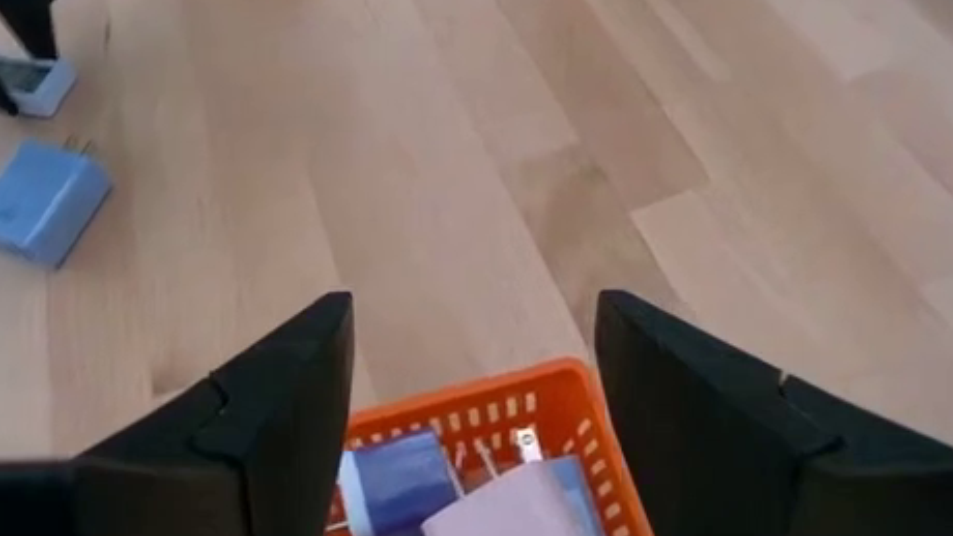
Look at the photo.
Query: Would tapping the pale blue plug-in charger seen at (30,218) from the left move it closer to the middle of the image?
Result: Yes.
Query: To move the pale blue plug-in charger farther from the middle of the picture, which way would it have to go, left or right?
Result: Left.
